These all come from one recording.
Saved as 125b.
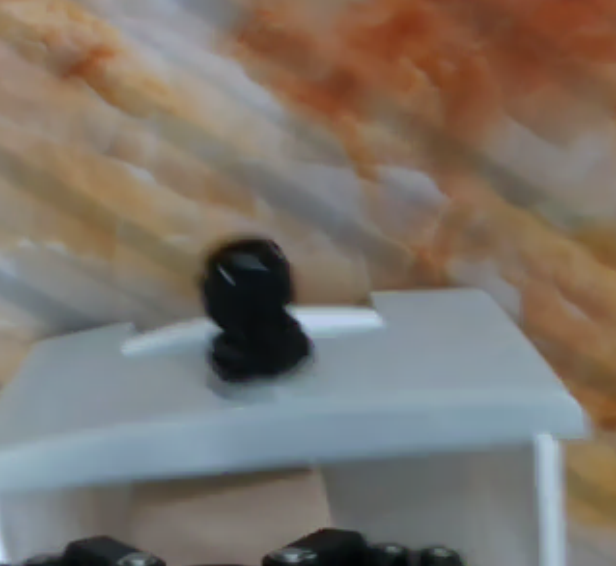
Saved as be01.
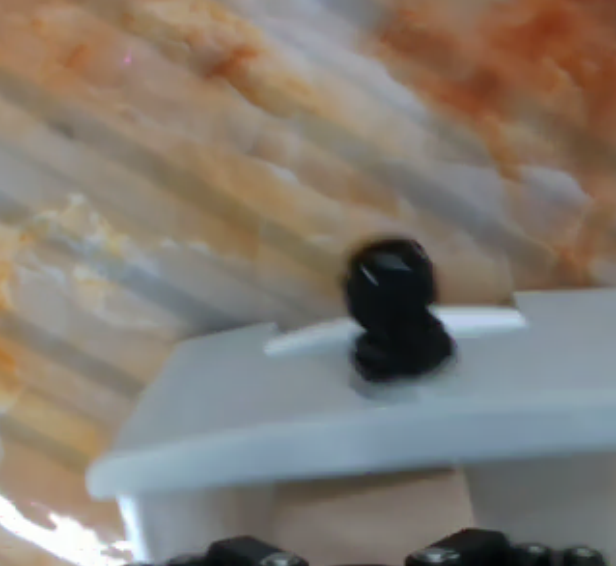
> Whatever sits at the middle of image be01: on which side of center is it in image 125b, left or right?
Left
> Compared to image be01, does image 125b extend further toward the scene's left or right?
Right
